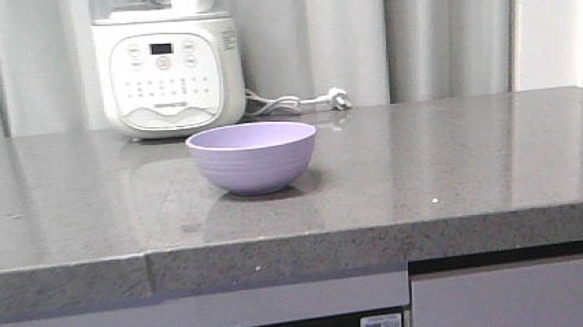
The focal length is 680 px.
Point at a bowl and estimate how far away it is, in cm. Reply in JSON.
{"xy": [248, 159], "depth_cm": 66.1}
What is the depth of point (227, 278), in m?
0.592
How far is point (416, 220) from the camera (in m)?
0.606
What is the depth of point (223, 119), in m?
1.001
